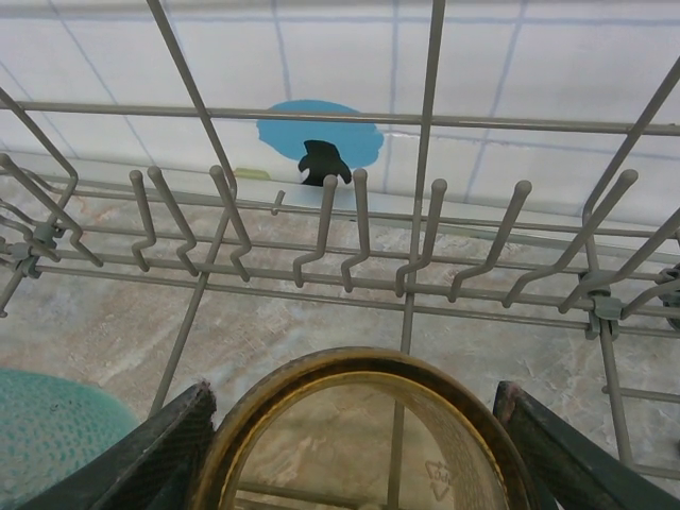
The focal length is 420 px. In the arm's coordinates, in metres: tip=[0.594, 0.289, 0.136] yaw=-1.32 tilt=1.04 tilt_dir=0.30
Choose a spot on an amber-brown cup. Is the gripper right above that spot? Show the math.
Amber-brown cup: at (361, 364)
Going straight down, the gripper lands at: (353, 407)
Gap right in the image ≈ 0.002 m
Gap up in the image ≈ 0.006 m
Image right, in the arm's axes = (cos(yaw), sin(yaw)) = (cos(-1.32), sin(-1.32)) = (0.248, -0.969)
Image up, in the arm's axes = (-sin(yaw), cos(yaw)) = (0.969, 0.248)
Move = gap right · image right + gap up · image up = 0.002 · (0.248, -0.969) + 0.006 · (0.969, 0.248) = (0.006, 0.000) m
New position = tip + move = (0.594, 0.289) + (0.006, 0.000) = (0.600, 0.289) m
Length of the move = √(0.006² + 0.000²) = 0.006 m
Lined up (within 0.02 m)? 0.006 < 0.02, so yes
